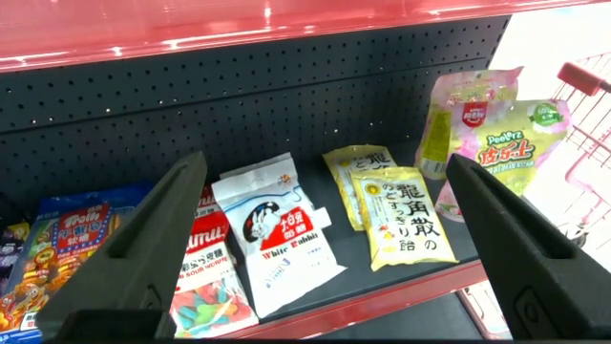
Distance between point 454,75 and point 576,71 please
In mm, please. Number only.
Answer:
191
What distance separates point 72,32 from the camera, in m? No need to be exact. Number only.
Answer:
0.12
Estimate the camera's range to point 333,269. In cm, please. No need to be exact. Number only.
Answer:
46
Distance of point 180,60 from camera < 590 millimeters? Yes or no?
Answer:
yes
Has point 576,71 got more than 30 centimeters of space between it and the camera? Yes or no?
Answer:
yes
